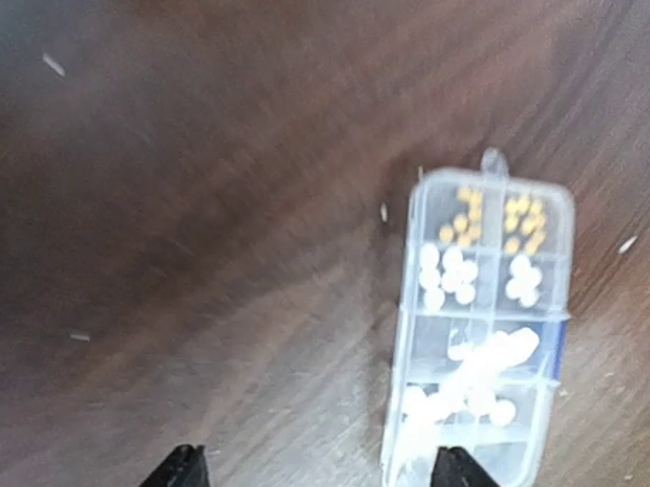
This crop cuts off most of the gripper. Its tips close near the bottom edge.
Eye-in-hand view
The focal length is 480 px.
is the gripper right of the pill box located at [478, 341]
No

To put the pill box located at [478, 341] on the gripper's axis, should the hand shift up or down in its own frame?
Down

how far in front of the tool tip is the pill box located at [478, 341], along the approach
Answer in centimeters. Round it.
9 cm

